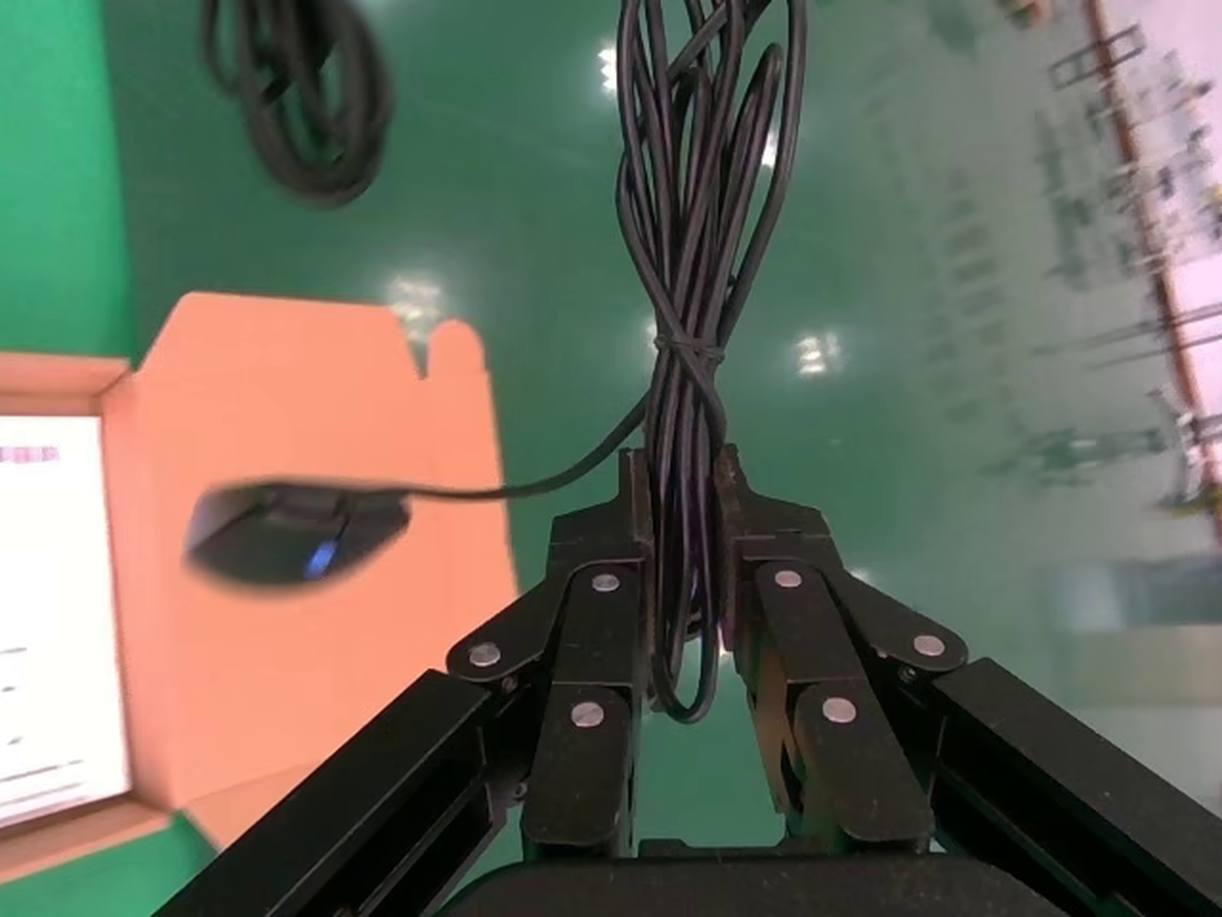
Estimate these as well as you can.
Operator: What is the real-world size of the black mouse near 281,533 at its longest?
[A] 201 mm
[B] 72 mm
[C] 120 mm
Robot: C
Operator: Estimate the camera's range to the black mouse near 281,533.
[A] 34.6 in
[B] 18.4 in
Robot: B
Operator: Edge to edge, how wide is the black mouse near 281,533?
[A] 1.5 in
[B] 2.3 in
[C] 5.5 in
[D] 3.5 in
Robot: B
